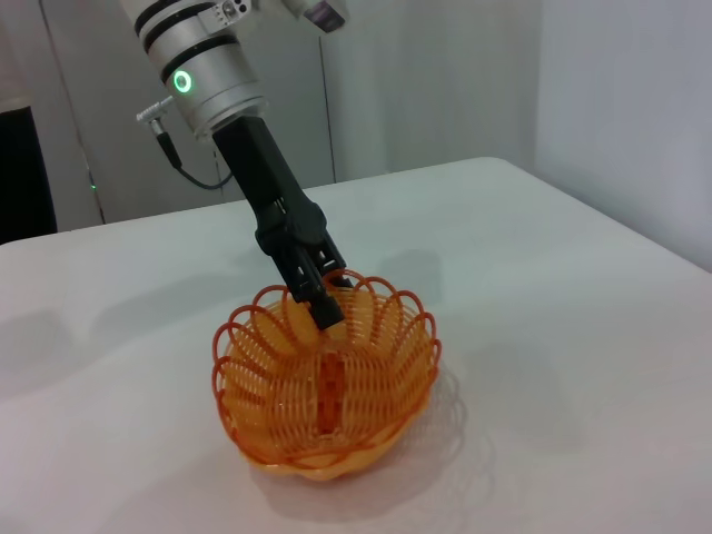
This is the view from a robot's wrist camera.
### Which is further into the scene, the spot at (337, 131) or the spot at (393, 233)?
the spot at (337, 131)

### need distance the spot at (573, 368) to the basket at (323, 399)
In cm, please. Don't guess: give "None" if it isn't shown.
17.4 centimetres

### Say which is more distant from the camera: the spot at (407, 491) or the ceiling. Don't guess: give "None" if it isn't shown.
None

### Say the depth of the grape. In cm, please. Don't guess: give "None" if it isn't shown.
None

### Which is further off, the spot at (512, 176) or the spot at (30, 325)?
the spot at (512, 176)

